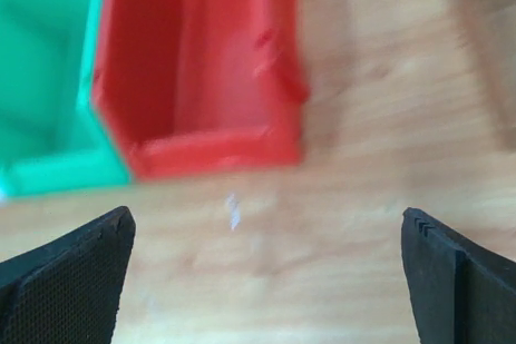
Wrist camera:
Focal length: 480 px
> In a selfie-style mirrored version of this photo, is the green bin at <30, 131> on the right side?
yes
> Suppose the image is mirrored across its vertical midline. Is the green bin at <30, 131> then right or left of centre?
right
